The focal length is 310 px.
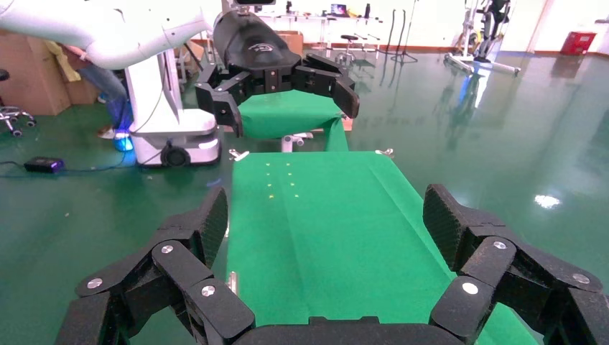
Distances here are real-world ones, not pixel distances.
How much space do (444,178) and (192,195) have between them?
1710 mm

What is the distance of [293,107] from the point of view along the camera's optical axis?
1.695m

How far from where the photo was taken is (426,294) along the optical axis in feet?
2.183

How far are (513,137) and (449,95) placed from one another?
3.418 ft

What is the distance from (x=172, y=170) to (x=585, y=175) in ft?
9.673

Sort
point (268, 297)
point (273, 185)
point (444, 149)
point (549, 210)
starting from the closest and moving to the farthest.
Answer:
point (268, 297)
point (273, 185)
point (549, 210)
point (444, 149)

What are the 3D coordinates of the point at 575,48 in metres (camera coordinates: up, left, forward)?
(2.193, -4.627, 5.339)

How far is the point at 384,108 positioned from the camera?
10.736 feet

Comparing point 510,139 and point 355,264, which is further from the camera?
point 510,139

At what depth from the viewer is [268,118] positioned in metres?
1.631

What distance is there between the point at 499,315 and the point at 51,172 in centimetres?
270.5

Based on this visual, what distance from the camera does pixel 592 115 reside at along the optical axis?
3.136 m

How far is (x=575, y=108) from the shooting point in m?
3.303

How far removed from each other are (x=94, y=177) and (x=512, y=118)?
11.986ft

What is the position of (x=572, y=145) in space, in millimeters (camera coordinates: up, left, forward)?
(255, -2225, 2592)

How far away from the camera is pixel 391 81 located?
4015mm

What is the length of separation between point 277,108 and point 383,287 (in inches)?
47.25

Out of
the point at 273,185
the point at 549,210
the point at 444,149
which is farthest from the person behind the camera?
the point at 444,149

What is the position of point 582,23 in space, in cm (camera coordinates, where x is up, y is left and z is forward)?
(256.4, -463.9, 522.3)

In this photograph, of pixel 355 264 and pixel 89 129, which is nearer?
pixel 355 264

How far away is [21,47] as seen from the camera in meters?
2.683

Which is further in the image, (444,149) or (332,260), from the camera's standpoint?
(444,149)

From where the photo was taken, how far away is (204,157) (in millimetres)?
2270
